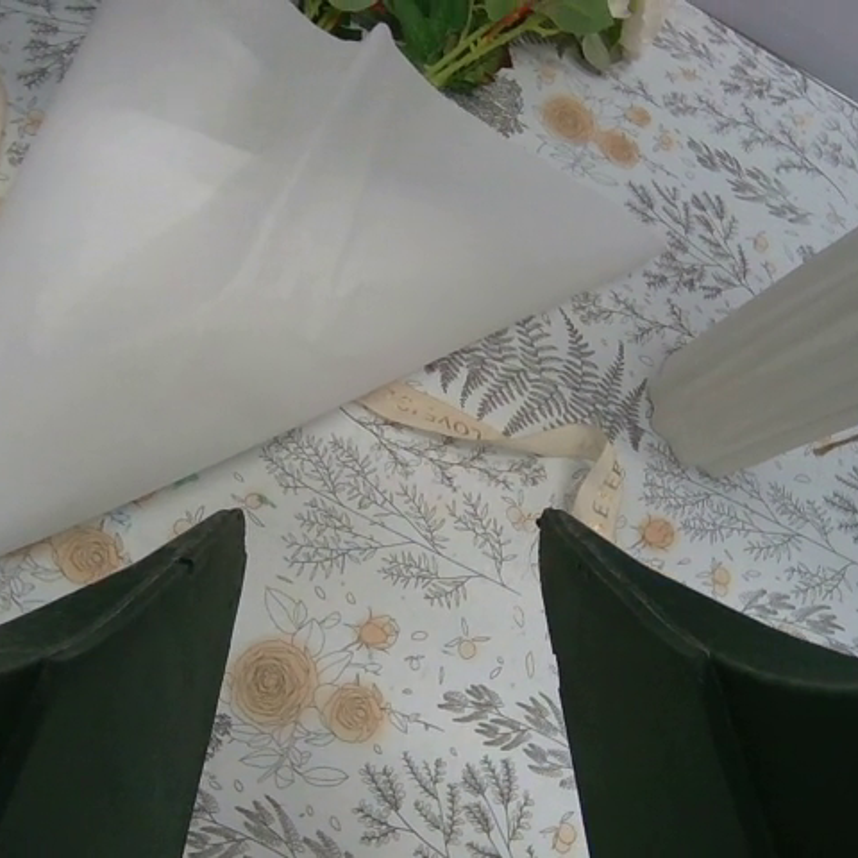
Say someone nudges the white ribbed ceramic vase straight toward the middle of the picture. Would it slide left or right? left
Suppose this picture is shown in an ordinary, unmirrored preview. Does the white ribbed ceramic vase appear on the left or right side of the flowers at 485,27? right
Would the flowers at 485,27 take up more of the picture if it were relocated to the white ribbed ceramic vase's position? yes
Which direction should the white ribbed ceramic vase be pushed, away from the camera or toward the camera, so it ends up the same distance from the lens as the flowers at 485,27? away from the camera
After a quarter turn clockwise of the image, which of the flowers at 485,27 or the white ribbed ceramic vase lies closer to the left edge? the white ribbed ceramic vase
